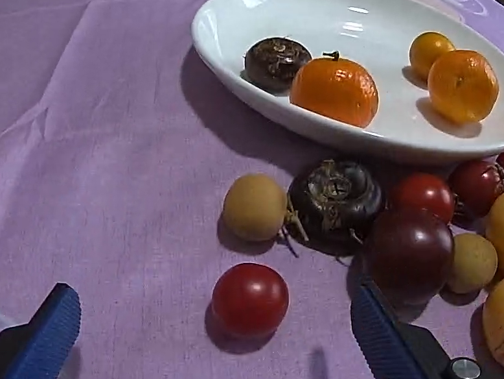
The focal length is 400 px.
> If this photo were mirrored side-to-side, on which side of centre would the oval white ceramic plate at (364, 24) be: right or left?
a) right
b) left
b) left
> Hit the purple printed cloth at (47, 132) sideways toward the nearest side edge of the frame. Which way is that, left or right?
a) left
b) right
a) left
